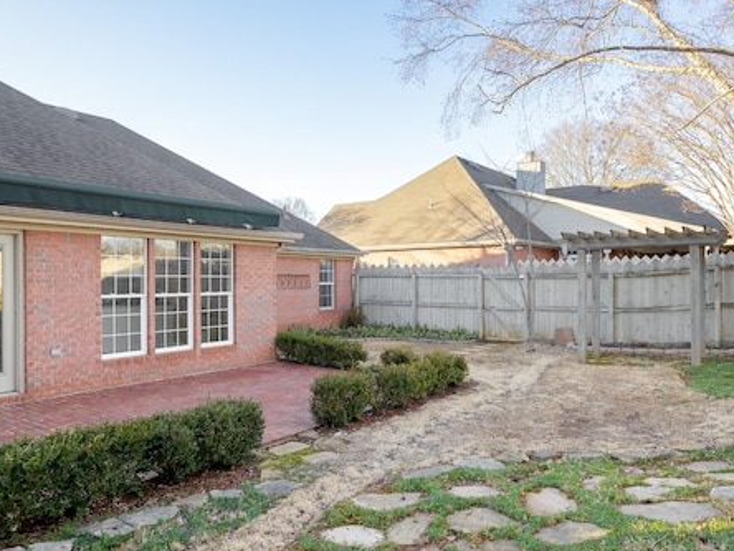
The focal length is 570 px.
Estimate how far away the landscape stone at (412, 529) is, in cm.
378.9
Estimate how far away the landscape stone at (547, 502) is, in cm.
417.4
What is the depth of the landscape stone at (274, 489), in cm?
472.7
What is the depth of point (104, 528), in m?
3.871
